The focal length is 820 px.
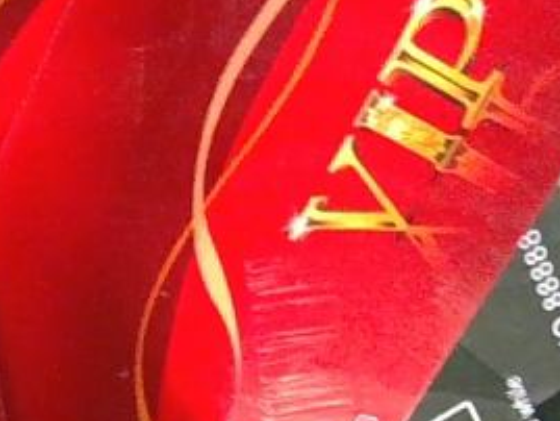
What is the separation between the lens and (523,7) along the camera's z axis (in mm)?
84

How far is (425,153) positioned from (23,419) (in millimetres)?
49

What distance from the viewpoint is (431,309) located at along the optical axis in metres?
0.090

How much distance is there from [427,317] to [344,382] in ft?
0.038

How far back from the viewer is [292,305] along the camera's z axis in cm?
8.5

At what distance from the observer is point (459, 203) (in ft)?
0.286

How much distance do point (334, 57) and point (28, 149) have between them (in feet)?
0.098

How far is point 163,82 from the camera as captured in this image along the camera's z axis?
75mm

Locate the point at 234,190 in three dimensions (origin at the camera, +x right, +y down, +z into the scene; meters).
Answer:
(-0.005, -0.002, 0.080)

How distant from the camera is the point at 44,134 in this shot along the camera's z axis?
2.87 inches

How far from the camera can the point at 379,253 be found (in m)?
0.086

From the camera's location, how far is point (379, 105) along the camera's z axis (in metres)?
0.082

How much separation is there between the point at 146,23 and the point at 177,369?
0.035 metres

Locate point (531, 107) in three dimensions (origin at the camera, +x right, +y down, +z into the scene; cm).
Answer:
(2.5, -1.0, 8.7)

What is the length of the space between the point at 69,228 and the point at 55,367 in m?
0.015

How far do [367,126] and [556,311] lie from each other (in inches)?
1.38

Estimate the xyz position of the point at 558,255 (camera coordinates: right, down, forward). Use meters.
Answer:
(0.031, 0.005, 0.097)

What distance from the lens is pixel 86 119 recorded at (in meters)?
0.074
